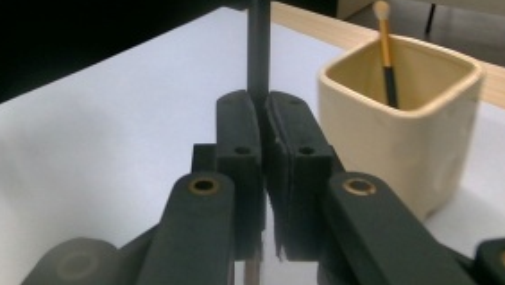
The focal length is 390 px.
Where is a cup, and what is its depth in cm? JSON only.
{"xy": [402, 144], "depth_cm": 22.4}
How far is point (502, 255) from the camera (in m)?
0.05
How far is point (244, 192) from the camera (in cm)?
7.8
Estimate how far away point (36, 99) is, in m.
0.54
